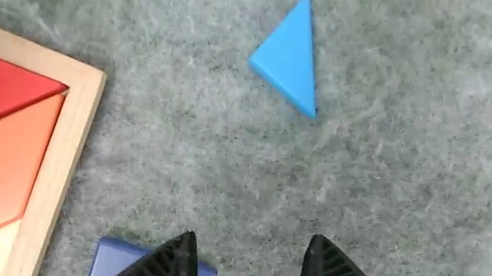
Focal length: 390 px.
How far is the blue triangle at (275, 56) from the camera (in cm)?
14.9
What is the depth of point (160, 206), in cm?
15.8
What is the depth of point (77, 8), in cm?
14.6
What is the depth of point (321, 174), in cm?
16.4
